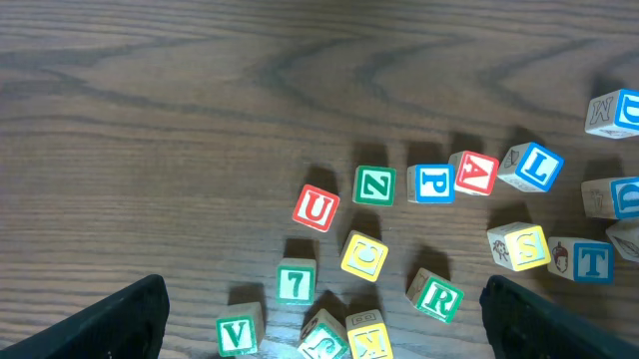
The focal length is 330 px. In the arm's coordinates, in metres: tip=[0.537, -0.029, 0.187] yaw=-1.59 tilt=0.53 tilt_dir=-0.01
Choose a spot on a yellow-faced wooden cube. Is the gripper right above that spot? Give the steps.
Yellow-faced wooden cube: at (364, 252)
Spot straight below the gripper: (321, 234)
Error right in the image ≈ 0.034 m
Error up in the image ≈ -0.011 m
Image right, in the arm's axes = (cos(yaw), sin(yaw)) = (cos(-1.59), sin(-1.59)) = (-0.019, -1.000)
Image up, in the arm's axes = (-sin(yaw), cos(yaw)) = (1.000, -0.019)
Move = error right × image right + error up × image up = 0.034 × (-0.019, -1.000) + (-0.011) × (1.000, -0.019) = (-0.012, -0.034) m
Target = tip + move = (0.537, -0.029) + (-0.012, -0.034) = (0.525, -0.063) m
Length of the move = √((-0.012)² + (-0.034)²) = 0.036 m
Lined up (within 0.02 m)? 0.036 ≥ 0.02, so no
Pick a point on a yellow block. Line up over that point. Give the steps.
Yellow block: at (526, 243)
Spot straight below the gripper: (321, 234)
Error right in the image ≈ 0.161 m
Error up in the image ≈ -0.004 m
Image right, in the arm's axes = (cos(yaw), sin(yaw)) = (cos(-1.59), sin(-1.59)) = (-0.019, -1.000)
Image up, in the arm's axes = (-sin(yaw), cos(yaw)) = (1.000, -0.019)
Move = error right × image right + error up × image up = 0.161 × (-0.019, -1.000) + (-0.004) × (1.000, -0.019) = (-0.007, -0.161) m
Target = tip + move = (0.537, -0.029) + (-0.007, -0.161) = (0.530, -0.190) m
Length of the move = √((-0.007)² + (-0.161)²) = 0.161 m
Lined up before moving (within 0.02 m)? 0.161 ≥ 0.02, so no
